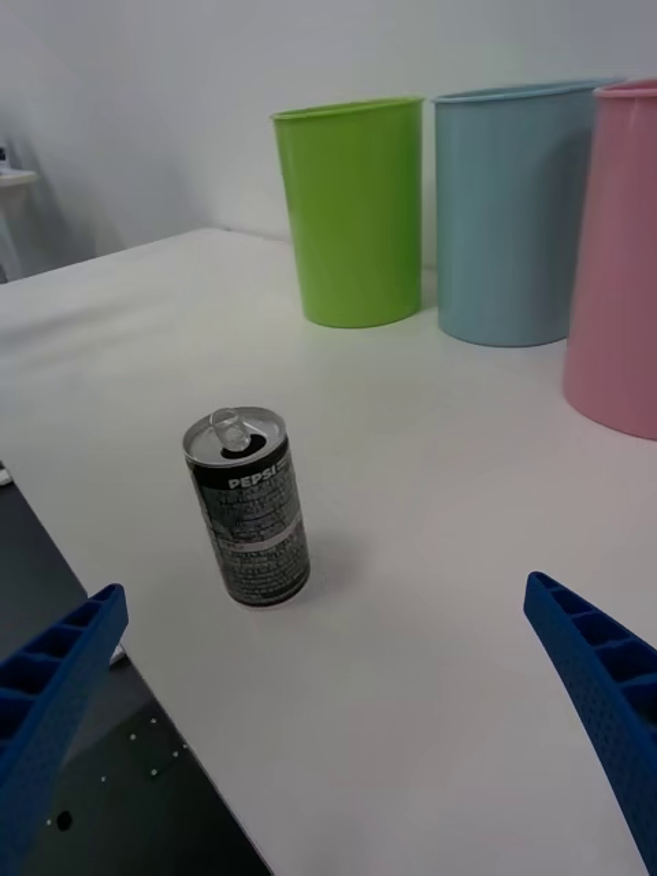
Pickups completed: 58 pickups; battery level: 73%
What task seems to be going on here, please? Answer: Possibly sorting items into bins
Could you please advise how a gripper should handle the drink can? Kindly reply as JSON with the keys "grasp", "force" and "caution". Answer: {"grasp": "close the jaws around the sides of the can's body", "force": "gentle, as thin metal dents easily", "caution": "keep it upright, since it is open and may still hold liquid"}
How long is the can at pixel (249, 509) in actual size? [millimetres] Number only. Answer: 114
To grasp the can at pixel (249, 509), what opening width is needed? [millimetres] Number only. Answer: 50
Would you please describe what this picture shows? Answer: An opened black Pepsi can stands on a white table between two blue gripper fingers, with green, light blue and pink bins behind it.
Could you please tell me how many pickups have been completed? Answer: 58 pickups
